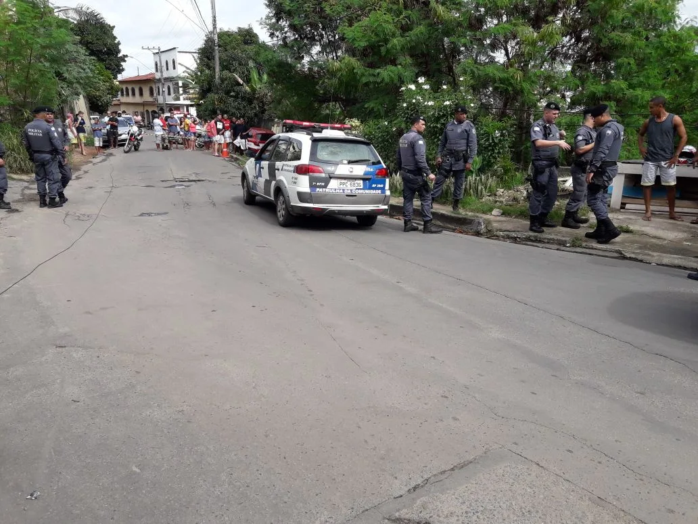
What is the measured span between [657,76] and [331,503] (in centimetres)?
1551

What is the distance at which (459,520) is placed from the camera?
2602 millimetres

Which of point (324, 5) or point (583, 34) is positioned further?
point (324, 5)

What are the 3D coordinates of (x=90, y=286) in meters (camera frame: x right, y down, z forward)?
(-2.71, 0.26, 6.10)

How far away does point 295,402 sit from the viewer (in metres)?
3.63

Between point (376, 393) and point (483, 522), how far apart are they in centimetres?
130

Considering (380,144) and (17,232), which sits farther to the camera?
(380,144)

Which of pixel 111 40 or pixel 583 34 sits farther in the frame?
pixel 111 40

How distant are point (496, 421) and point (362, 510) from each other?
116cm

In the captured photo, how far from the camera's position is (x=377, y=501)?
2.72m

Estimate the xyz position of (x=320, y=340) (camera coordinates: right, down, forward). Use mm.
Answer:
(-232, 631, 4695)

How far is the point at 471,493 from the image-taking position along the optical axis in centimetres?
278

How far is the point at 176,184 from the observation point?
1570cm

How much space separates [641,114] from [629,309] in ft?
25.8

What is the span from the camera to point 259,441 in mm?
3199

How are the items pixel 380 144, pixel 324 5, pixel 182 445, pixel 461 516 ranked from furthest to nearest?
pixel 324 5 → pixel 380 144 → pixel 182 445 → pixel 461 516

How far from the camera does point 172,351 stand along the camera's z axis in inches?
174

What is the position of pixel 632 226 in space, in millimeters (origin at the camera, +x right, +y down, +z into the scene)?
(4618, -579, 9484)

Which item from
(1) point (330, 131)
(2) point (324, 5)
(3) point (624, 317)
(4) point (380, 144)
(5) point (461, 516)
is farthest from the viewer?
(2) point (324, 5)

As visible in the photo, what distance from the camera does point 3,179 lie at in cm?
1080

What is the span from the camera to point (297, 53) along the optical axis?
77.5 ft

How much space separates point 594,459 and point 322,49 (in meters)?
22.6

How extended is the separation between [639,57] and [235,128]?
19202mm
